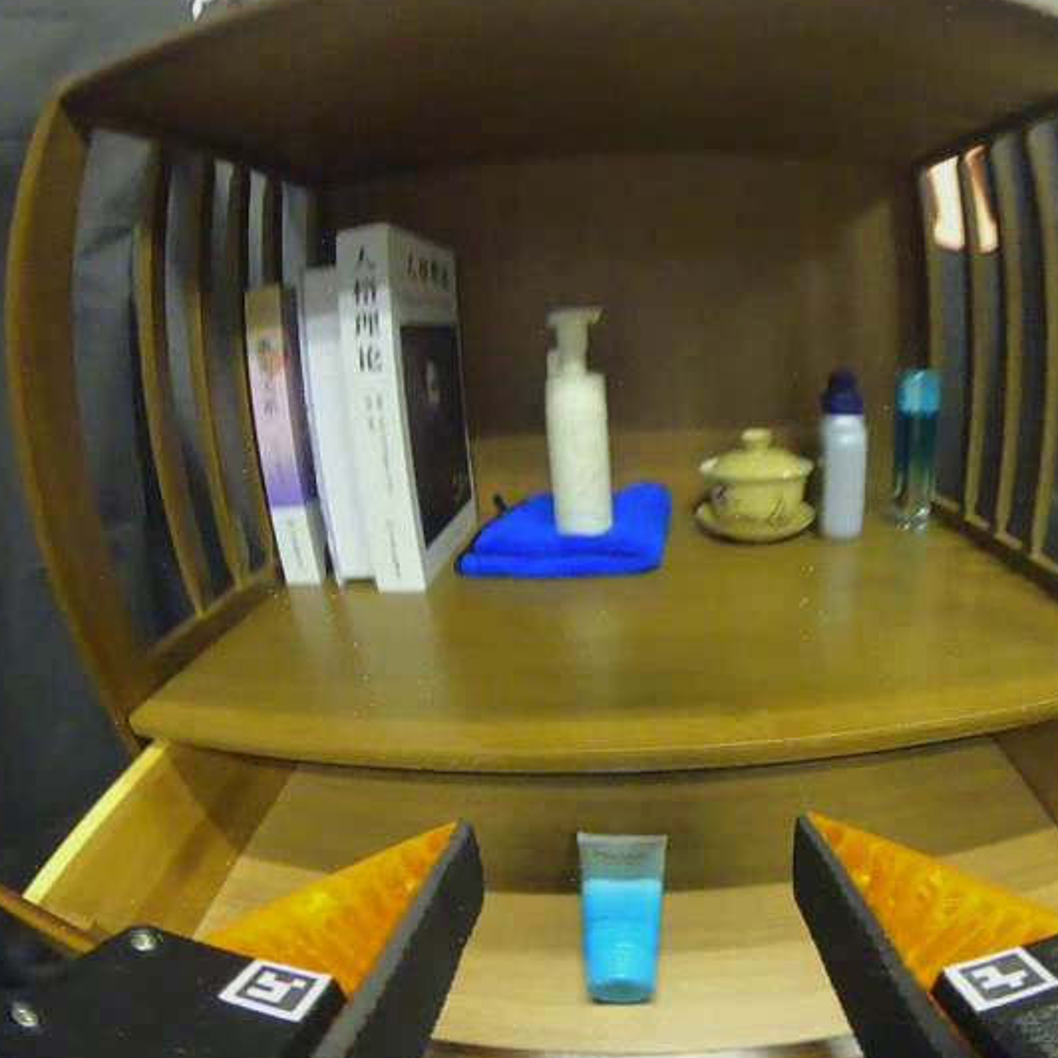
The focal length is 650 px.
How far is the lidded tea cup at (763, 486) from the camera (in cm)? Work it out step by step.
Physical span: about 7.5 cm
Edges: (703, 486), (806, 486)
Span in pixels = 806 - 703 = 103 px
Distance from the camera = focal length * physical span / span in pixels = 650 * 7.5 / 103 = 47.3 cm
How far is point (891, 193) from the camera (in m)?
0.456
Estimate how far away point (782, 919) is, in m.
0.268
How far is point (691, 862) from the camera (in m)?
0.309
